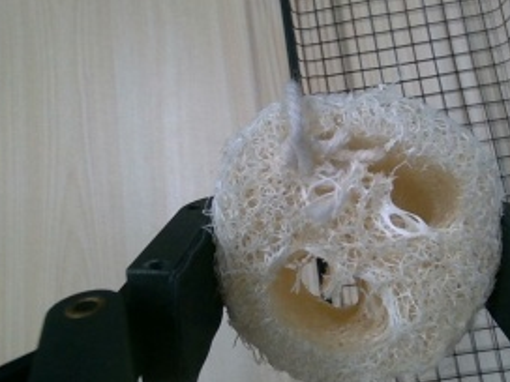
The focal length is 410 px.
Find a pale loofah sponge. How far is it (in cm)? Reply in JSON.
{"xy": [359, 195], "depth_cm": 7.8}
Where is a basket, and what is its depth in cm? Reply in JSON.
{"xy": [465, 34], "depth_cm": 28.4}
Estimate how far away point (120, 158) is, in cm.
28.7
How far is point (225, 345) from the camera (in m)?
0.261
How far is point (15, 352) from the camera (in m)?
0.268
